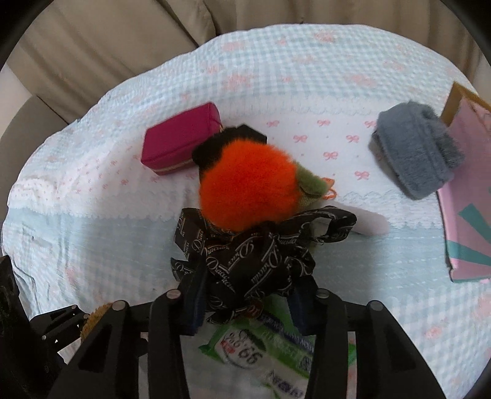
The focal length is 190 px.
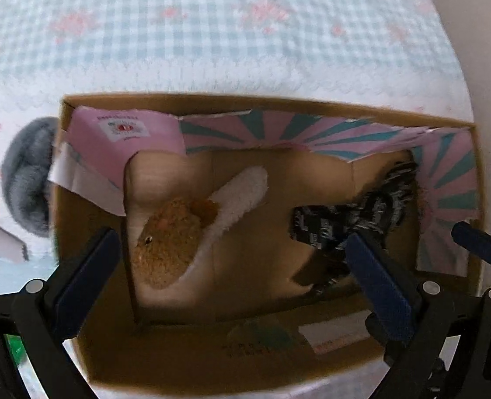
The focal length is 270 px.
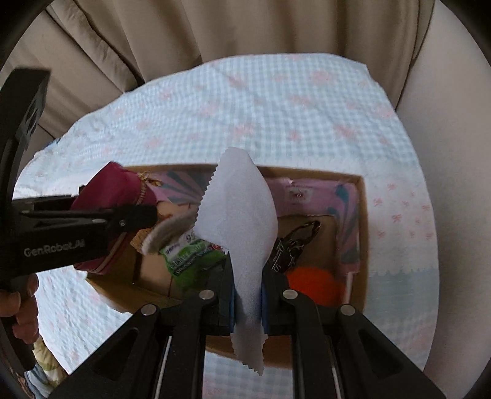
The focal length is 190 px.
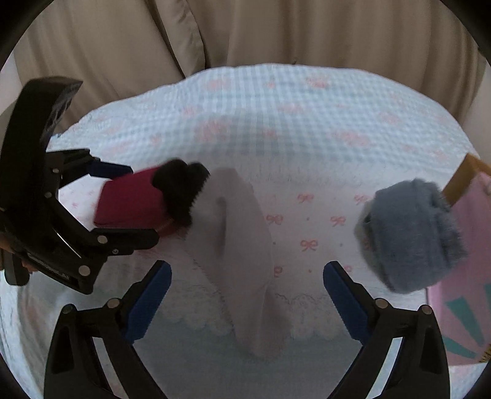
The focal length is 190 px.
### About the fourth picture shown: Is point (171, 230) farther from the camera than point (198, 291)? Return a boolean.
True

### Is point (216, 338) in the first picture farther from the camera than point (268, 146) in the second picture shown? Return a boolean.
False

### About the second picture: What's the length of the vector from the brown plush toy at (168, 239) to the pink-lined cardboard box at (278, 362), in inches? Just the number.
4.3

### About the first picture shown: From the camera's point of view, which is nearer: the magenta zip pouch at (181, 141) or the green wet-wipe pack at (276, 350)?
green wet-wipe pack

